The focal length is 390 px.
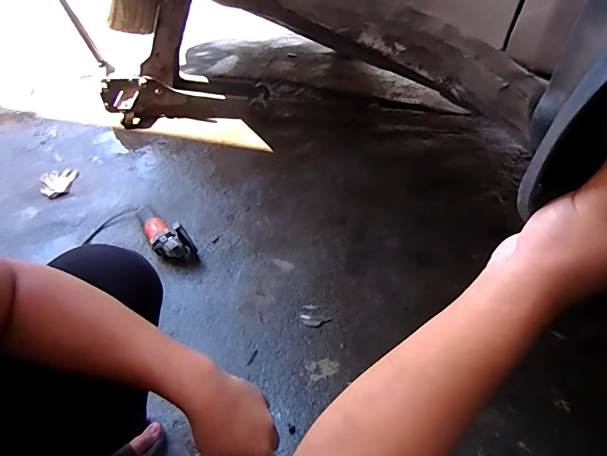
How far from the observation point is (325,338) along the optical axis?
908 millimetres

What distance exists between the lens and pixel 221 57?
101.46 inches

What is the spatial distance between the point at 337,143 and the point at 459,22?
4.114ft

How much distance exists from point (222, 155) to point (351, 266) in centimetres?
75.7

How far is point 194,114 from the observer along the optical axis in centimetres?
176.0

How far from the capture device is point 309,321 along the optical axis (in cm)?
94.4

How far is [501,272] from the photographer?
0.27 metres

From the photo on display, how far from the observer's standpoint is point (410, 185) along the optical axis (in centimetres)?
135.0

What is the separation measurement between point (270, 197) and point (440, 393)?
1097mm

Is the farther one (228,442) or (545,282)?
(228,442)

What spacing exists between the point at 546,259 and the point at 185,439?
73.0 cm

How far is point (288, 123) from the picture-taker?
173.2cm

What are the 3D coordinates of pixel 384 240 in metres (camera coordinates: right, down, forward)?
(0.235, 0.037, 1.126)

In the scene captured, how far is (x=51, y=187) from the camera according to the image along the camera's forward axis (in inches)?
54.35

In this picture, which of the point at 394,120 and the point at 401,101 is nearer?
the point at 394,120

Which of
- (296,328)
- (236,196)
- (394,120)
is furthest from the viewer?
(394,120)

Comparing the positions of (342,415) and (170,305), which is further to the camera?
(170,305)

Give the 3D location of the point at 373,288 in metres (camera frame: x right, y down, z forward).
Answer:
(0.178, 0.155, 1.001)

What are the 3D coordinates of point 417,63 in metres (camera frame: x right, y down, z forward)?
(0.127, -0.183, 0.437)

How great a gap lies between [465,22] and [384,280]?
753mm

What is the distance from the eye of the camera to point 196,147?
158.4 centimetres

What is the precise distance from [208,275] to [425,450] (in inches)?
33.81

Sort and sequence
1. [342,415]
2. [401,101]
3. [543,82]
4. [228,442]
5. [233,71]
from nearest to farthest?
[543,82] < [342,415] < [228,442] < [401,101] < [233,71]
